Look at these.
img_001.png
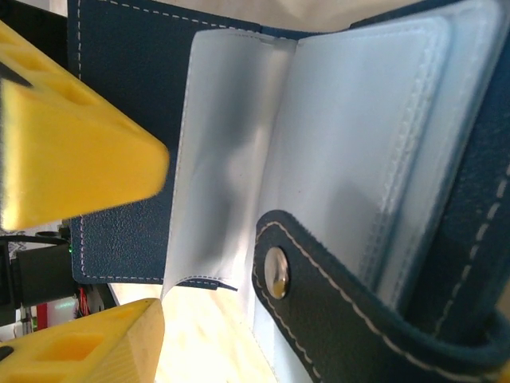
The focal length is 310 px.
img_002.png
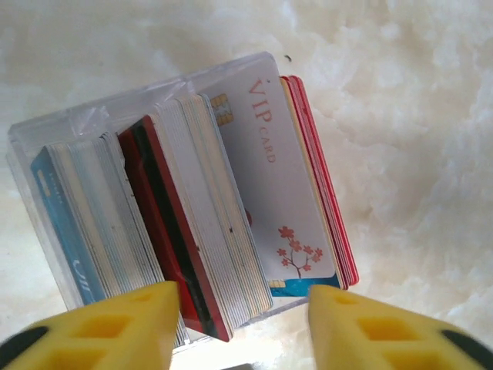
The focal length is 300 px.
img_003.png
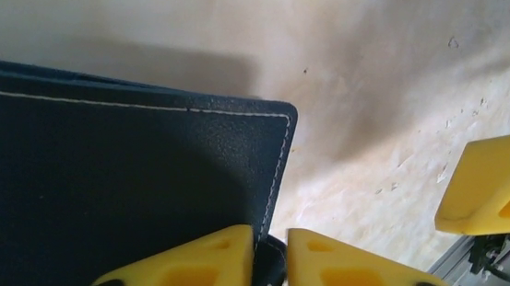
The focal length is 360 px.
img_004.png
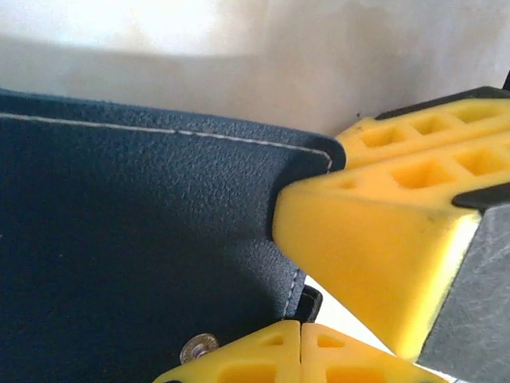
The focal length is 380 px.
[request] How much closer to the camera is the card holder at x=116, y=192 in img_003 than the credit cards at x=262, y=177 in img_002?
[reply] 0.044 m
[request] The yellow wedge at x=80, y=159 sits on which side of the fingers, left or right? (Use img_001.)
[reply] Left
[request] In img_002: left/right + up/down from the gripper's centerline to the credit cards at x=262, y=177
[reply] Right 0.007 m; up 0.023 m
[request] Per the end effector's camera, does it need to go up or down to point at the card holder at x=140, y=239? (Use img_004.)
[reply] Up
